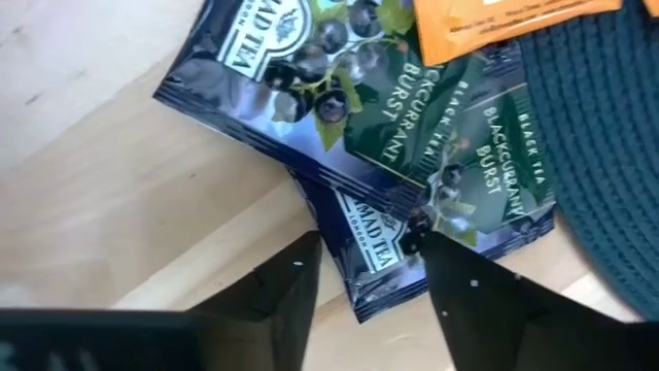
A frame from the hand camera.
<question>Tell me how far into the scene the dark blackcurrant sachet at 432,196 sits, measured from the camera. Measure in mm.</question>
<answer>89 millimeters</answer>
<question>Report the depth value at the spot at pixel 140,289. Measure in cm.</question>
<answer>8.7 centimeters</answer>
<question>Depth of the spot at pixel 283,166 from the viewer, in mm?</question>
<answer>83 millimeters</answer>
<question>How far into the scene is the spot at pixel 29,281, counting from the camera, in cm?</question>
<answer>8.3 centimeters</answer>
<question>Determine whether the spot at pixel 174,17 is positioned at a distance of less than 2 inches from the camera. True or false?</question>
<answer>False</answer>
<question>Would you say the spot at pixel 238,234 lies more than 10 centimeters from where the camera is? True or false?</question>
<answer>False</answer>
